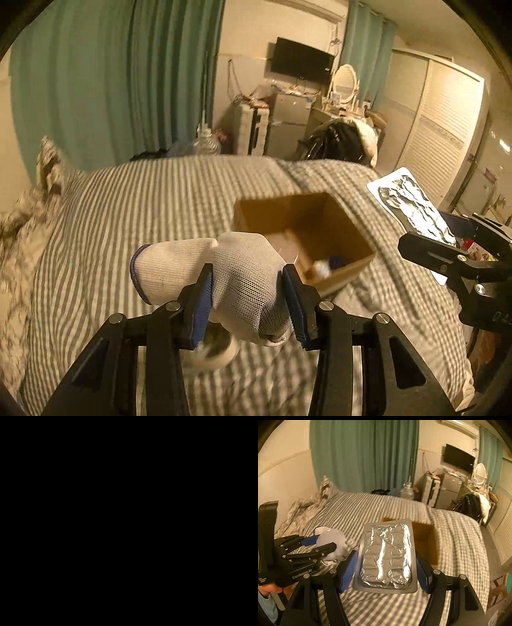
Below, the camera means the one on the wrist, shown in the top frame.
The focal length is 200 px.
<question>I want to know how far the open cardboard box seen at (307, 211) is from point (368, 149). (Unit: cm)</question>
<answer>approximately 101.9 cm</answer>
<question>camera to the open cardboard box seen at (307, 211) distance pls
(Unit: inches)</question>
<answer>approximately 16.5 in</answer>
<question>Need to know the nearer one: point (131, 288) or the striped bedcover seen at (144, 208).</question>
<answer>point (131, 288)</answer>
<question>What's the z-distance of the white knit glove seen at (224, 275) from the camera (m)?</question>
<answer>approximately 0.109 m</answer>
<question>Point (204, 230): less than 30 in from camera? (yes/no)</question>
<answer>yes</answer>
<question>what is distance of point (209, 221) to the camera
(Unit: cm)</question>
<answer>approximately 45.1 cm</answer>
